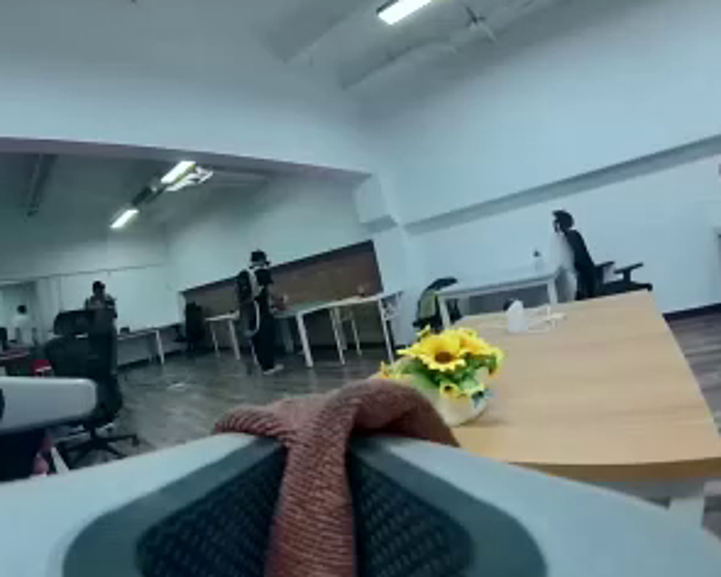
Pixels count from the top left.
How far away from the viewer does the spot at pixel (84,253) sit?
5.05 meters
how far is the spot at pixel (499,96) from the spot at pixel (516,103) in real life
0.19 meters
Is the spot at pixel (426,365) nearer the camera than the spot at pixel (499,96), or is it the reverse?
The spot at pixel (426,365)
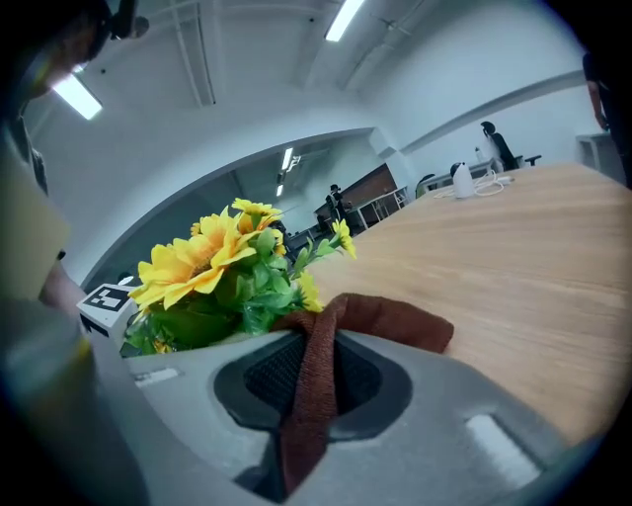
How far away from the viewer does the spot at pixel (298,232) sit?
5.76 meters
how far is the spot at pixel (371,216) from the spot at pixel (356,220) in real life
0.69 meters
Is the spot at pixel (356,220) nearer the camera than the spot at pixel (405,240), or is it the reverse?
The spot at pixel (405,240)
